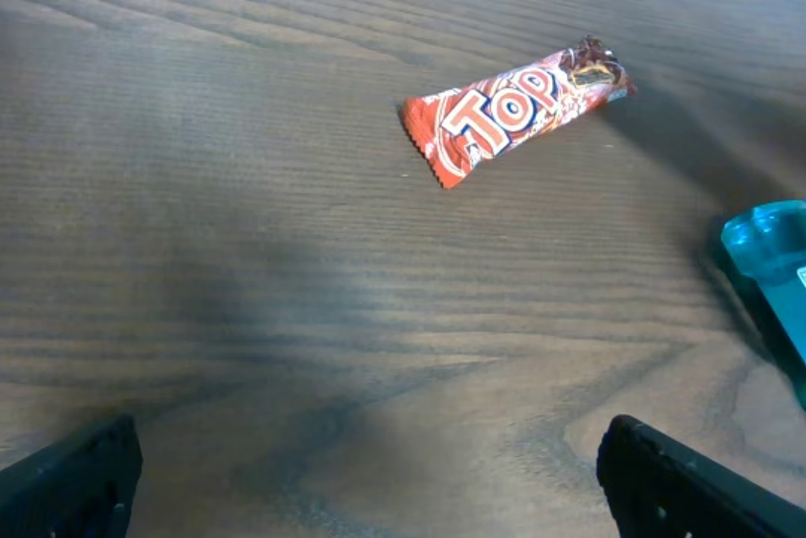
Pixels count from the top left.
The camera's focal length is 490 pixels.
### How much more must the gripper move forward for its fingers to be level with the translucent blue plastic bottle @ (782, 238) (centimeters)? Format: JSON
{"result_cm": 17}

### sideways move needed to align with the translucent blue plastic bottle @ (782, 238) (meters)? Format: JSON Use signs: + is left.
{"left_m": -0.22}

